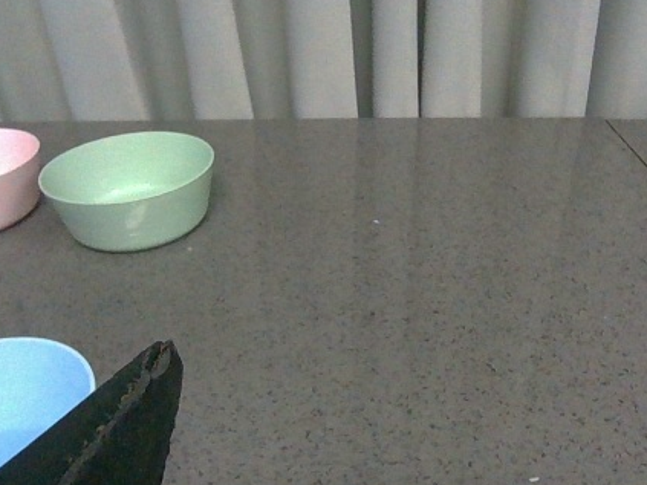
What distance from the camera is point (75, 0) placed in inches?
23.29

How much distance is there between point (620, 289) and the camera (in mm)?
367

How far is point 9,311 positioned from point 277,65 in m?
0.372

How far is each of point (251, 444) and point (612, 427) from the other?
16.7 cm

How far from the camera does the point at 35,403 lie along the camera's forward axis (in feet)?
0.784

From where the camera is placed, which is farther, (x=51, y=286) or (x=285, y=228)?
(x=285, y=228)

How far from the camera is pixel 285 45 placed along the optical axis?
0.624 m

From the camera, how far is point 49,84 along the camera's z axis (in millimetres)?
661

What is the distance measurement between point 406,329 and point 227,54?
389mm

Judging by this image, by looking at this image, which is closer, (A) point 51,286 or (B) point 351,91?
(A) point 51,286

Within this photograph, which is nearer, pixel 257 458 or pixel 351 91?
pixel 257 458

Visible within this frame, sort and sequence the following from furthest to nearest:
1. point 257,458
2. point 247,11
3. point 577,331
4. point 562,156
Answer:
point 247,11, point 562,156, point 577,331, point 257,458

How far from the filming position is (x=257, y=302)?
373 millimetres

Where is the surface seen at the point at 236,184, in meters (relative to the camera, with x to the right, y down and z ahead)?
(-0.072, -0.049, 0.511)

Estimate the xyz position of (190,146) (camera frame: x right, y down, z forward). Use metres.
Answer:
(-0.102, -0.075, 0.475)

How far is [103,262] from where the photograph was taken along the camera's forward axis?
0.419m

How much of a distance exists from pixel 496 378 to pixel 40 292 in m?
0.280

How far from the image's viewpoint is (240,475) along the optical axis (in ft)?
0.890

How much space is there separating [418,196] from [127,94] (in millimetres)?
350

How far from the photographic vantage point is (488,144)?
0.559 meters

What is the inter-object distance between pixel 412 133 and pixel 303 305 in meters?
0.277

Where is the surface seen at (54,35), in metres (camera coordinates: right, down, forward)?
(-0.269, -0.207, 0.614)

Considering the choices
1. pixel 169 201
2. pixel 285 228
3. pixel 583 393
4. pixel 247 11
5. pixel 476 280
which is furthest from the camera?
pixel 247 11
